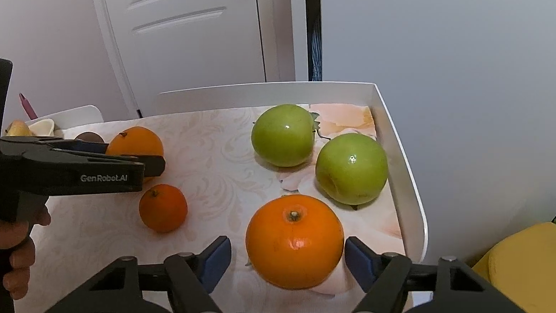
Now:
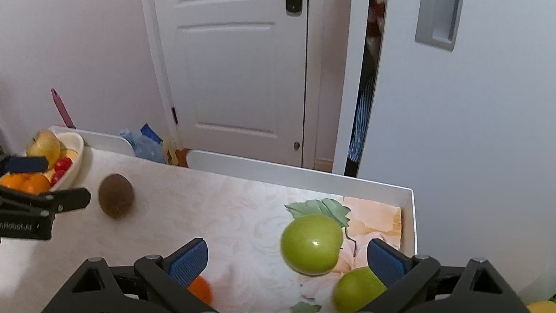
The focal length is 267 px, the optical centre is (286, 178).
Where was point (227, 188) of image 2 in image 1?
[195, 121]
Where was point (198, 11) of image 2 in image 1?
[151, 8]
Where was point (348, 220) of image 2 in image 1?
[319, 123]
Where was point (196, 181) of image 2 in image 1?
[164, 123]
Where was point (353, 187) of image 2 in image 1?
[317, 91]
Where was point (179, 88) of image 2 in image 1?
[141, 88]
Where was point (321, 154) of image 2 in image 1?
hidden
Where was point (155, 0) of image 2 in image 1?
[107, 6]
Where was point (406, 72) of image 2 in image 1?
out of view
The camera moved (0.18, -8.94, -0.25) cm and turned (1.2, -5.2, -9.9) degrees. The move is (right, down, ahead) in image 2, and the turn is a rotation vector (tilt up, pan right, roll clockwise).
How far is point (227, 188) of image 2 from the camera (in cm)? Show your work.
Match in image 1: (195, 121)
Lens distortion: too large to triangulate
Depth by eye ≈ 31.4 cm
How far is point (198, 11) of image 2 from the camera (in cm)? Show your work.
Match in image 1: (151, 8)
Lens distortion: too large to triangulate
Depth by eye ≈ 98.4 cm
